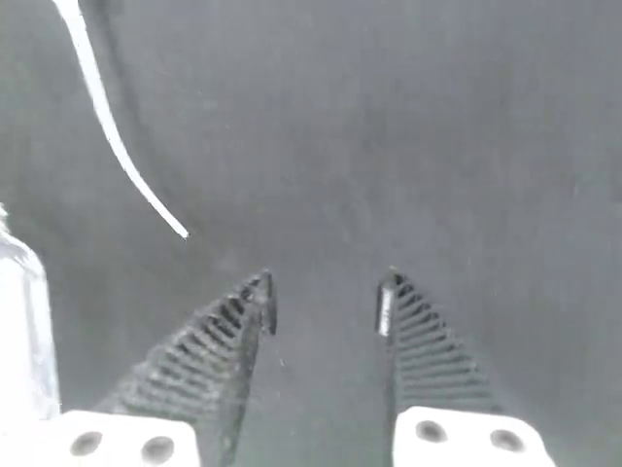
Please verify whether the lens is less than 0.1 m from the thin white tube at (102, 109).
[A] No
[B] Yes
[A] No
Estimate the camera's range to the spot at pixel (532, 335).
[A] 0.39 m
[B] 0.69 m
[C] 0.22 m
[C] 0.22 m
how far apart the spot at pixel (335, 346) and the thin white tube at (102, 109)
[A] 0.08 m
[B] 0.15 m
[B] 0.15 m
